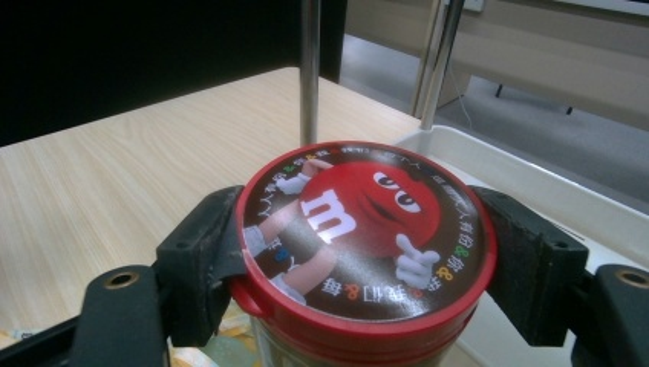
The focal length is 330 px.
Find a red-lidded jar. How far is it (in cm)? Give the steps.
Location: (368, 237)
Opposite edges: (244, 253), (495, 253)
Span in pixels = 495 - 244 = 251 px
Actual span ~ 5.7 cm
Depth = focal length * actual span / span in pixels = 330 * 5.7 / 251 = 7.5 cm
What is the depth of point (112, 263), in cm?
29.3
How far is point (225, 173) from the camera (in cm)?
39.8
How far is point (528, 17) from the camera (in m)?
1.362
